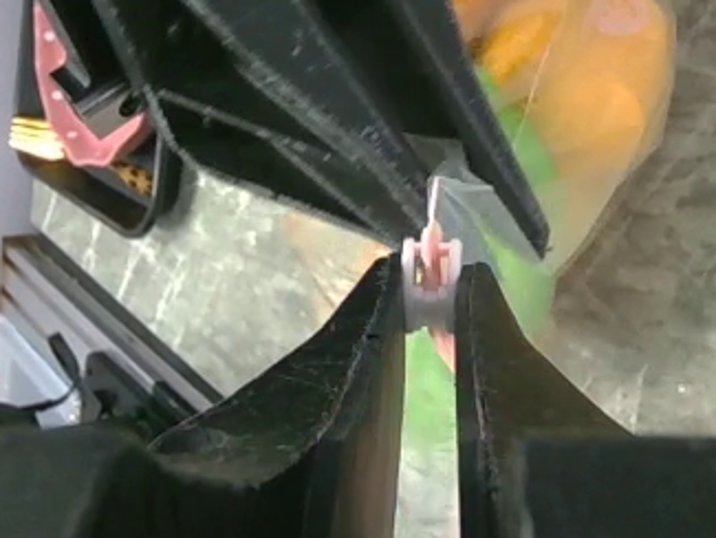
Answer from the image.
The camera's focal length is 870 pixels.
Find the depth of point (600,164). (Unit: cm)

24 cm

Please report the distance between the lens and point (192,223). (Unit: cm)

56 cm

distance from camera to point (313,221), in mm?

463 mm

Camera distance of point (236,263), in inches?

21 in

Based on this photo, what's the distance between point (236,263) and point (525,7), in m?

0.32 m

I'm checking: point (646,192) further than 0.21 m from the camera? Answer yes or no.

yes

